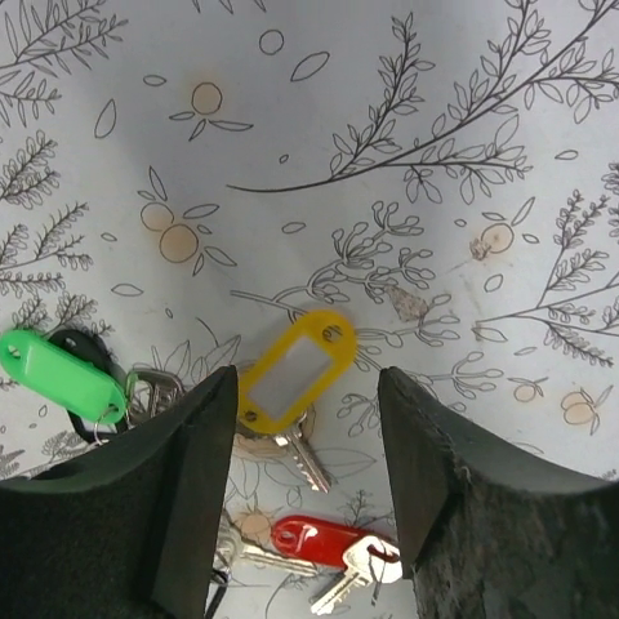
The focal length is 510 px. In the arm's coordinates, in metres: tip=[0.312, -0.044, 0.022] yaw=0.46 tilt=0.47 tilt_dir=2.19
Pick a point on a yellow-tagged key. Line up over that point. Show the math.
Yellow-tagged key: at (314, 351)
Going straight down, the gripper lands at: (313, 354)
Error right in the image ≈ 0.000 m
Error up in the image ≈ 0.001 m
Image right, in the arm's axes = (cos(yaw), sin(yaw)) = (cos(0.46), sin(0.46)) = (0.896, 0.444)
Image up, in the arm's axes = (-sin(yaw), cos(yaw)) = (-0.444, 0.896)
Move = error right × image right + error up × image up = 0.000 × (0.896, 0.444) + 0.001 × (-0.444, 0.896) = (0.000, 0.001) m
Target = tip + move = (0.312, -0.044) + (0.000, 0.001) = (0.312, -0.043) m
Distance to move = √(0.000² + 0.001²) = 0.001 m
Lined up before moving (within 0.02 m)? 0.001 < 0.02, so yes
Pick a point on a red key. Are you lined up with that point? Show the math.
Red key: at (304, 538)
Going straight down, the gripper lands at: (313, 354)
Error right in the image ≈ -0.003 m
Error up in the image ≈ -0.083 m
Image right, in the arm's axes = (cos(yaw), sin(yaw)) = (cos(0.46), sin(0.46)) = (0.896, 0.444)
Image up, in the arm's axes = (-sin(yaw), cos(yaw)) = (-0.444, 0.896)
Move = error right × image right + error up × image up = -0.003 × (0.896, 0.444) + (-0.083) × (-0.444, 0.896) = (0.034, -0.076) m
Target = tip + move = (0.312, -0.044) + (0.034, -0.076) = (0.346, -0.120) m
Distance to move = √(0.034² + (-0.076)²) = 0.083 m
Lined up (within 0.02 m)? 0.083 ≥ 0.02, so no
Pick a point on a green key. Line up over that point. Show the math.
Green key: at (44, 368)
Going straight down, the gripper lands at: (313, 354)
Error right in the image ≈ -0.090 m
Error up in the image ≈ -0.007 m
Image right, in the arm's axes = (cos(yaw), sin(yaw)) = (cos(0.46), sin(0.46)) = (0.896, 0.444)
Image up, in the arm's axes = (-sin(yaw), cos(yaw)) = (-0.444, 0.896)
Move = error right × image right + error up × image up = -0.090 × (0.896, 0.444) + (-0.007) × (-0.444, 0.896) = (-0.078, -0.046) m
Target = tip + move = (0.312, -0.044) + (-0.078, -0.046) = (0.234, -0.090) m
Distance to move = √((-0.078)² + (-0.046)²) = 0.091 m
Lined up before moving (within 0.02 m)? 0.091 ≥ 0.02, so no
